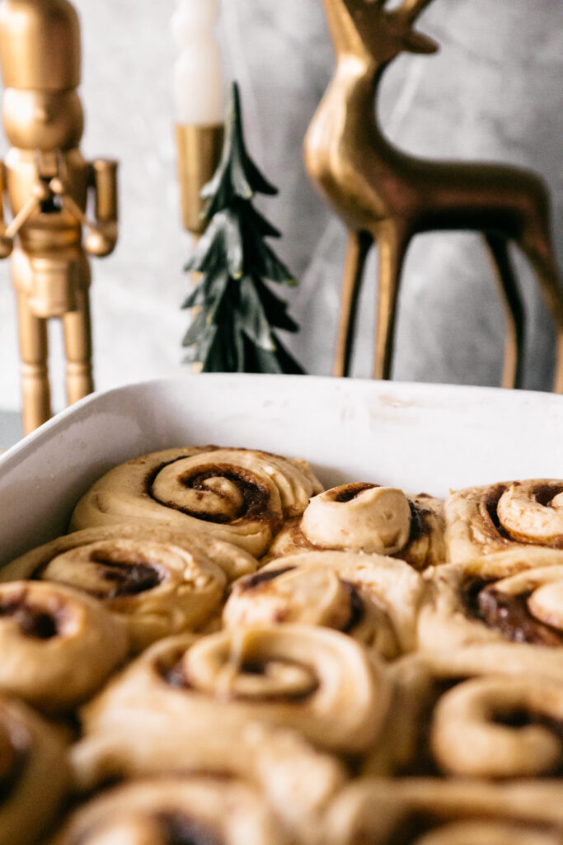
Estimate how far from the lens point (517,133) is. (in centimeters) Leave out the unit.
55.1
Which is at less depth: the cinnamon roll at (271,682) or the green ceramic christmas tree?
cinnamon roll
What distance separates the gold candle holder from the camera? (in centimeters) Leave out the unit.
56.1
